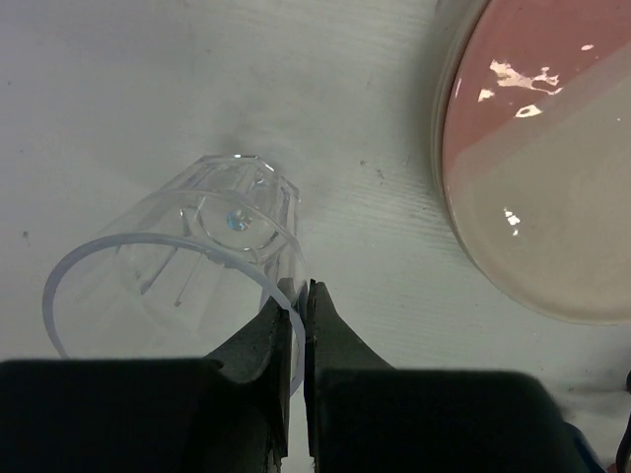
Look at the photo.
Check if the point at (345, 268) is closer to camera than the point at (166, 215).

no

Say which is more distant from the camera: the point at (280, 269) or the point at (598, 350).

the point at (598, 350)

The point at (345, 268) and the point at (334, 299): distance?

around 25 mm

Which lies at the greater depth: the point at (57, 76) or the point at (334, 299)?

the point at (334, 299)

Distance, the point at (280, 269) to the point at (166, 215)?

around 66 mm

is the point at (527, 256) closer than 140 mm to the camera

no

